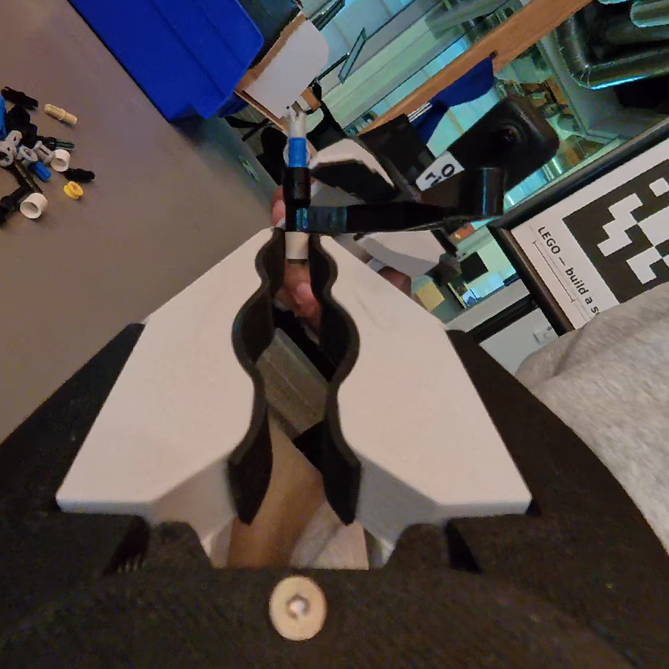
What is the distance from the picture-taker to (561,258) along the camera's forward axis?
0.711 meters

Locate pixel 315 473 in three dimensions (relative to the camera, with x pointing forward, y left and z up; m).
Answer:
(0.268, 0.012, -0.070)

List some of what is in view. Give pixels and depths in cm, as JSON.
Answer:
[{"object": "blue-and-white pin", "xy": [295, 147], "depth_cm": 13.8}, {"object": "black lego assembly", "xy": [378, 211], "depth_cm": 16.7}]

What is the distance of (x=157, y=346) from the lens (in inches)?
3.49

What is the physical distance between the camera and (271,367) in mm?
309

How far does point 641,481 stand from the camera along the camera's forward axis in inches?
9.52

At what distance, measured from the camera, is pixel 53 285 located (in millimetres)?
166

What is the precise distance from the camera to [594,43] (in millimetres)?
3474

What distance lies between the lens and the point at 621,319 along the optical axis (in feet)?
1.177

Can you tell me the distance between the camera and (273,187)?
22.64 inches

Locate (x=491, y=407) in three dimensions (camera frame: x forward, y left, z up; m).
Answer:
(0.082, -0.025, -0.011)
